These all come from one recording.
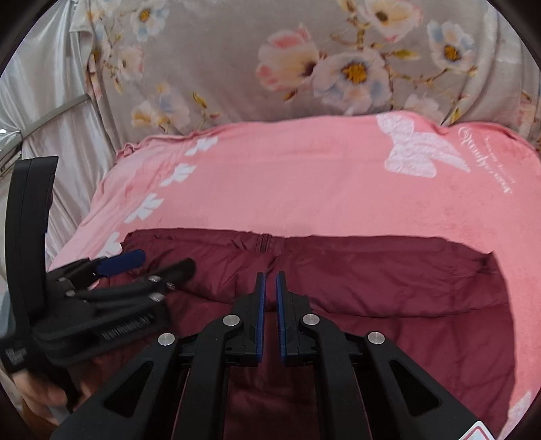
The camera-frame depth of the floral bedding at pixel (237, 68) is 44.6 centimetres.
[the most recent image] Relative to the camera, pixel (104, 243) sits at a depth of 38.3 centimetres.
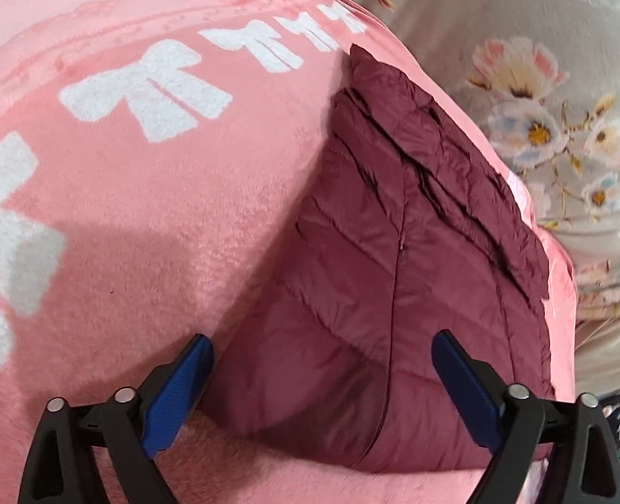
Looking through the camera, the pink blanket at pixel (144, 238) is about 11.4 centimetres away.
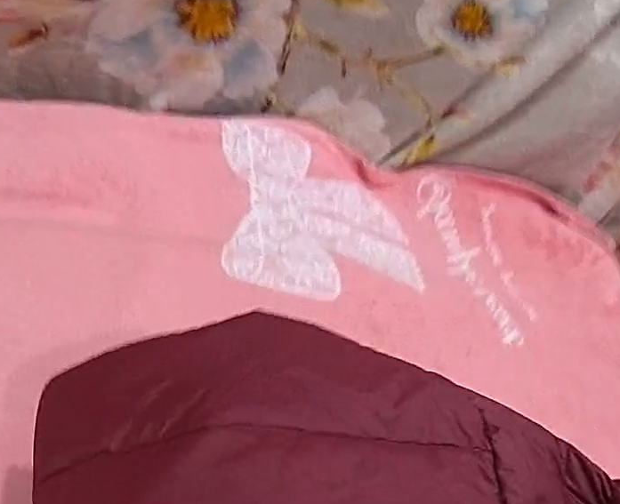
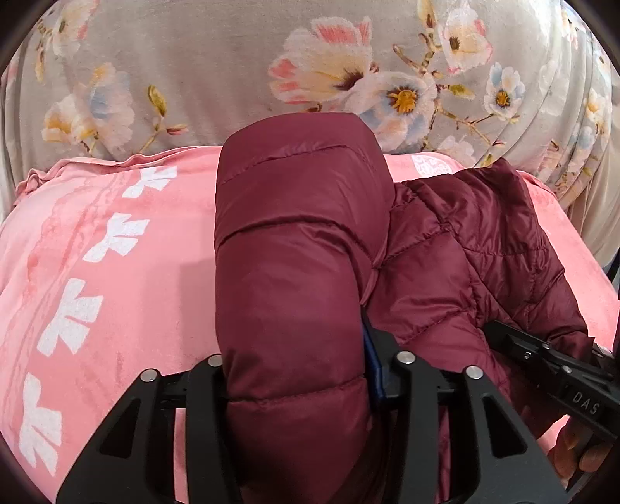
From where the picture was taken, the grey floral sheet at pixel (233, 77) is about 31.2 centimetres away.
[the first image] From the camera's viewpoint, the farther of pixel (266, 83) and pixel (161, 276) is pixel (266, 83).
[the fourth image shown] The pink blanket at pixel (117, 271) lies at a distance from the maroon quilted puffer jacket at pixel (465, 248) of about 35.6 centimetres.
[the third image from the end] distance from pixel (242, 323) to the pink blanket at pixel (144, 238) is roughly 5.9 centimetres
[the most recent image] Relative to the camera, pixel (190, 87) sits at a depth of 30.8 centimetres.
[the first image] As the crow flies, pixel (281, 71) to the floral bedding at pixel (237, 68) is 12.2 centimetres.
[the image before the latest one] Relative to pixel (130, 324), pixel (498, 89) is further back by 28.6 centimetres.
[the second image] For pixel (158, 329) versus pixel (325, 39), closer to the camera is pixel (158, 329).
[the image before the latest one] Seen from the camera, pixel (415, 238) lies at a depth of 64.3 centimetres.
